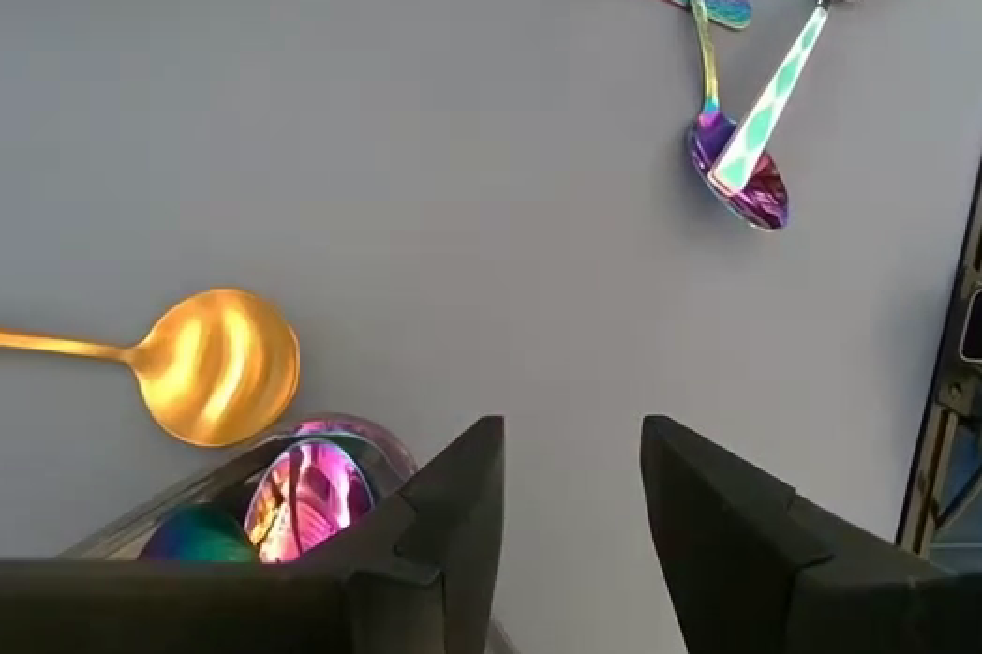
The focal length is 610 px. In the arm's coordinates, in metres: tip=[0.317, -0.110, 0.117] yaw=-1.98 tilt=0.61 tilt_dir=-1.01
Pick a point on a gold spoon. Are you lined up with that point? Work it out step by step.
Gold spoon: pixel (216, 358)
Going straight down, the gripper lands at: (421, 431)
Error right in the image ≈ -0.069 m
Error up in the image ≈ 0.023 m
Image right, in the arm's axes = (cos(yaw), sin(yaw)) = (cos(-1.98), sin(-1.98)) = (-0.398, -0.917)
Image up, in the arm's axes = (-sin(yaw), cos(yaw)) = (0.917, -0.398)
Move = error right · image right + error up · image up = -0.069 · (-0.398, -0.917) + 0.023 · (0.917, -0.398) = (0.049, 0.054) m
Target = tip + move = (0.317, -0.110) + (0.049, 0.054) = (0.366, -0.056) m
Distance to move = √(0.049² + 0.054²) = 0.073 m
Lined up (within 0.02 m)? 0.073 ≥ 0.02, so no
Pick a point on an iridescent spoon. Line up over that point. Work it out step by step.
Iridescent spoon: pixel (758, 203)
Going straight down, the gripper lands at: (421, 431)
Error right in the image ≈ 0.137 m
Error up in the image ≈ 0.096 m
Image right, in the arm's axes = (cos(yaw), sin(yaw)) = (cos(-1.98), sin(-1.98)) = (-0.398, -0.917)
Image up, in the arm's axes = (-sin(yaw), cos(yaw)) = (0.917, -0.398)
Move = error right · image right + error up · image up = 0.137 · (-0.398, -0.917) + 0.096 · (0.917, -0.398) = (0.034, -0.164) m
Target = tip + move = (0.317, -0.110) + (0.034, -0.164) = (0.351, -0.274) m
Distance to move = √(0.034² + (-0.164)²) = 0.167 m
Lined up before the move (within 0.02 m)? 0.167 ≥ 0.02, so no
